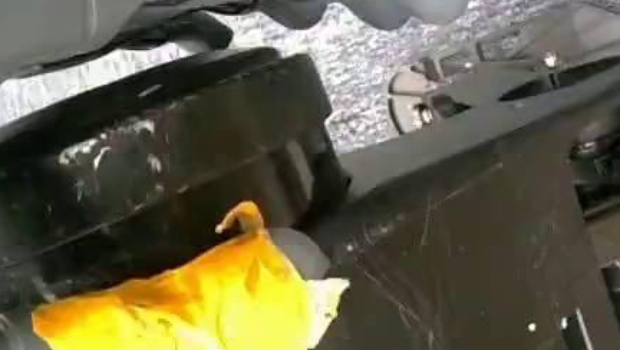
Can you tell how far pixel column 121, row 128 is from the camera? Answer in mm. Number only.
97
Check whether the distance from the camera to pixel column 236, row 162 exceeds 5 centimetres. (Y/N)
Y
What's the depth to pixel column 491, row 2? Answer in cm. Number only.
44.1
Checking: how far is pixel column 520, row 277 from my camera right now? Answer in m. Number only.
0.131
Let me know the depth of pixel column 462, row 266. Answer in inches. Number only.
4.9
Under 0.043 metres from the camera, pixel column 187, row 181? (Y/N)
N
